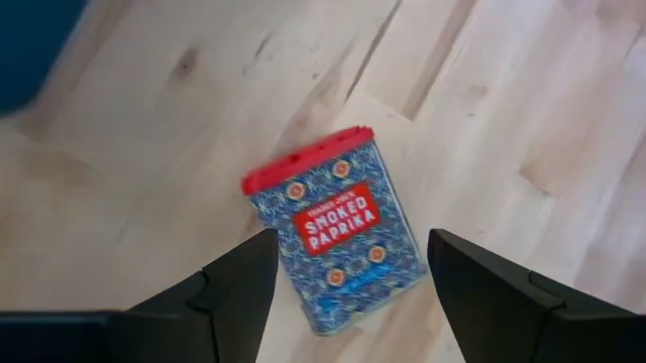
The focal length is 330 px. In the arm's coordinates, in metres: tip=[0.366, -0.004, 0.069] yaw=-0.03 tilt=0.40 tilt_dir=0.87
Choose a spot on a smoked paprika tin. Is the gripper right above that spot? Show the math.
Smoked paprika tin: pixel (336, 239)
Where the gripper would land: (326, 224)
Gap right in the image ≈ 0.005 m
Gap up in the image ≈ -0.008 m
Image right, in the arm's axes = (cos(yaw), sin(yaw)) = (cos(-0.03), sin(-0.03)) = (1.000, -0.030)
Image up, in the arm's axes = (-sin(yaw), cos(yaw)) = (0.030, 1.000)
Move = gap right × image right + gap up × image up = 0.005 × (1.000, -0.030) + (-0.008) × (0.030, 1.000) = (0.005, -0.008) m
New position = tip + move = (0.366, -0.004) + (0.005, -0.008) = (0.371, -0.012) m
Length of the move = √(0.005² + (-0.008)²) = 0.009 m
Lined up (within 0.02 m)? 0.009 < 0.02, so yes
